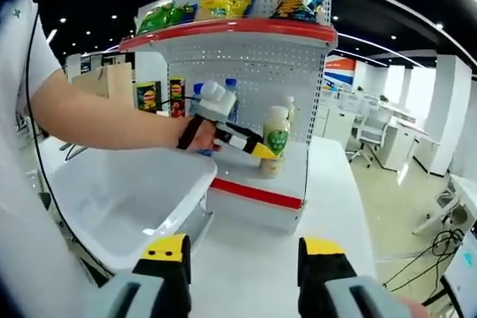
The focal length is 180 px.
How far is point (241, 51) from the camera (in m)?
0.620
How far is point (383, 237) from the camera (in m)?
1.224
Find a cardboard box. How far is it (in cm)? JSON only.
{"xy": [110, 82], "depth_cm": 76.2}
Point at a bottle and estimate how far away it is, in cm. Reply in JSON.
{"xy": [276, 127], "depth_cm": 38.8}
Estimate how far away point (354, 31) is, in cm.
315.6
